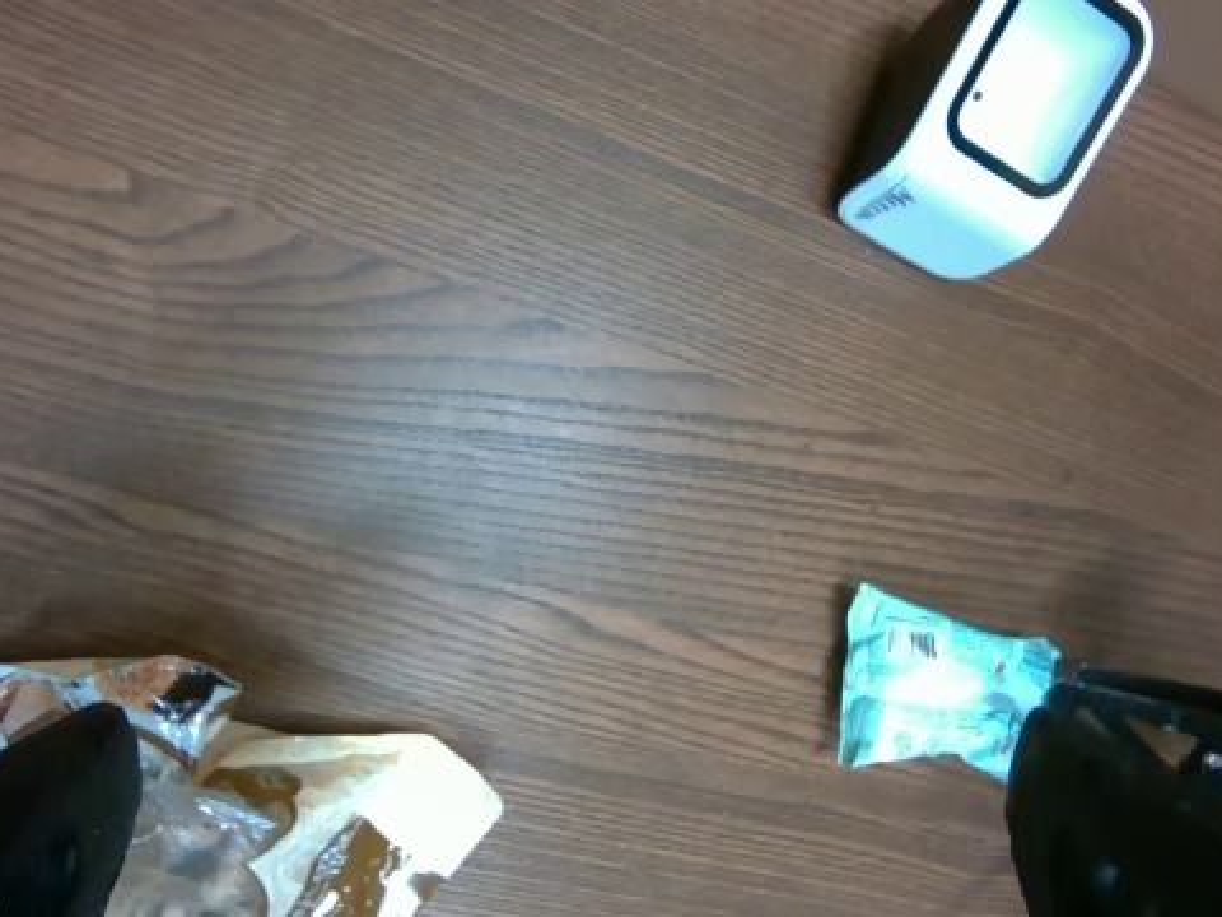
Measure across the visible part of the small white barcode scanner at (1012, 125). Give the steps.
Real size ≈ 10.5 cm
Edges: (898, 60), (1088, 168)
Size in pixels = √((1088 - 898)² + (168 - 60)²) = 219 px
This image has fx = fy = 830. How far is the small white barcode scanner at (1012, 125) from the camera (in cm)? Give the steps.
Distance from the camera = focal length · real size / size in pixels = 830 · 10.5 / 219 = 39.8 cm
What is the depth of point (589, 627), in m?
0.382
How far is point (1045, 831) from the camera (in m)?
0.082
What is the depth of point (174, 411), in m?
0.332
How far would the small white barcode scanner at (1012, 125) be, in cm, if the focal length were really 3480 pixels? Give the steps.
Distance from the camera = focal length · real size / size in pixels = 3480 · 10.5 / 219 = 166.8 cm
